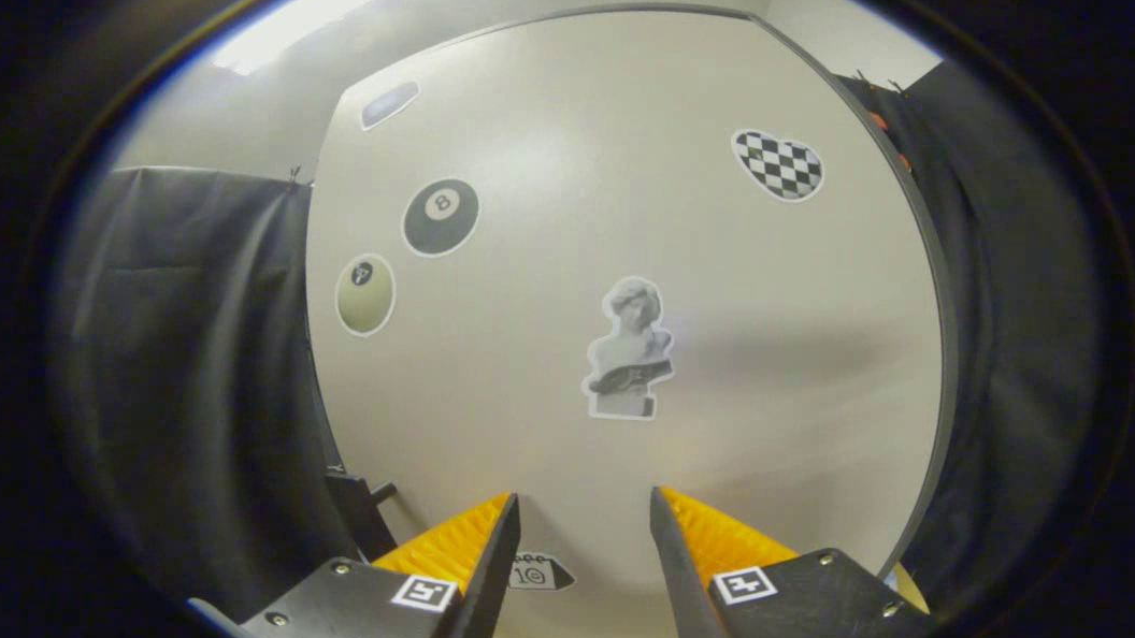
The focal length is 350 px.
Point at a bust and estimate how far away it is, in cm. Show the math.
Pixel: (630, 351)
Endpoints: (591, 343), (669, 354)
Size in the image = sqrt((669 - 591)^2 + (354 - 343)^2) = 79 px
Real size ≈ 3.0 cm
Depth = focal length * real size / size in the image = 350 * 3.0 / 79 = 13.3 cm
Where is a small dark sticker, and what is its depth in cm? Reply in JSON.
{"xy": [539, 573], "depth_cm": 14.3}
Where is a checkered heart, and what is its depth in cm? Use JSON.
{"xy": [778, 164], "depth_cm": 11.8}
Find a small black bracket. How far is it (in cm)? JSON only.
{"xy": [360, 499], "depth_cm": 11.5}
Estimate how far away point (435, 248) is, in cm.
13.4
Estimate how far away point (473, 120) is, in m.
0.13
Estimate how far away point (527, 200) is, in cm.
12.9
